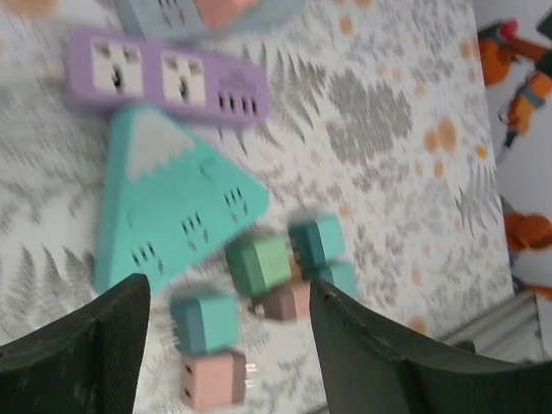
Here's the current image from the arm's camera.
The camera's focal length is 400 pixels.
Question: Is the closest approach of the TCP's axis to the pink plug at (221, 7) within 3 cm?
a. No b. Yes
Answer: b

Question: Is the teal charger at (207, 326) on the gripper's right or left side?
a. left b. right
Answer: a

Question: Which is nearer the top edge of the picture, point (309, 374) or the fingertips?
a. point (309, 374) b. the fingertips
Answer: b

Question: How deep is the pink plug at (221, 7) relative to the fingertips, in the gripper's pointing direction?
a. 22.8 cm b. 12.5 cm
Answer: a

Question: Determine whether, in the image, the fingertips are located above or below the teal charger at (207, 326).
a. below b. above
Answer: b

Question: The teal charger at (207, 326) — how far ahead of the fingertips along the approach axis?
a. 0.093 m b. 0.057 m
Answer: b

